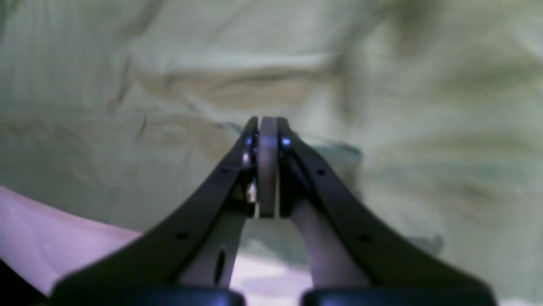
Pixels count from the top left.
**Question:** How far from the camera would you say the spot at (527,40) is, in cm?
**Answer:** 13.8 cm

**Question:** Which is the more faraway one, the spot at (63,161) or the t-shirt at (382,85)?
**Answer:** The spot at (63,161)

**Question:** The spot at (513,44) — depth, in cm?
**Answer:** 14.0 cm

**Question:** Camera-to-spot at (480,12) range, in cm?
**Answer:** 14.2 cm

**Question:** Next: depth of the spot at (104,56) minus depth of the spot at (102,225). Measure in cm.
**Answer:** -4.0 cm

